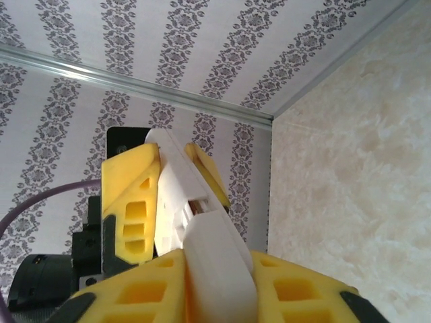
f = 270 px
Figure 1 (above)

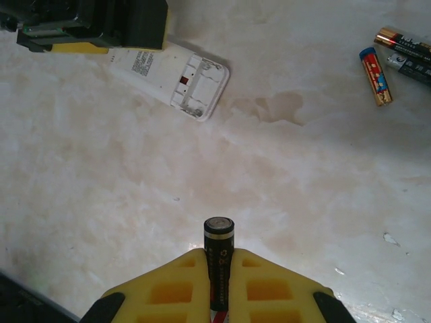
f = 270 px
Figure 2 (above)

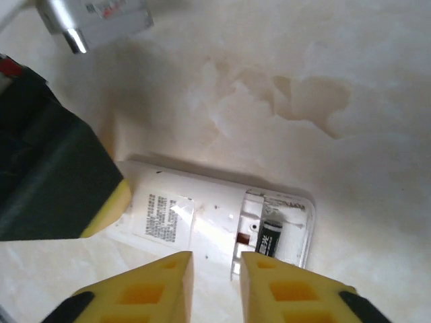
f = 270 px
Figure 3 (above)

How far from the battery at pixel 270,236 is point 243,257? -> 0.057 metres
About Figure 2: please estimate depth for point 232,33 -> 0.237 metres
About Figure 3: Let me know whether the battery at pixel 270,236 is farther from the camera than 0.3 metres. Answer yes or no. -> no
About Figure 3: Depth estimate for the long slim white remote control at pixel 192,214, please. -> 0.148 metres
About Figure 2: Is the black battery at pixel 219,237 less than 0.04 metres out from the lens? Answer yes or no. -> no
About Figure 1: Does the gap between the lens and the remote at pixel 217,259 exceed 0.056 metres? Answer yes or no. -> yes
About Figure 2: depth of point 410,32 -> 0.185 metres
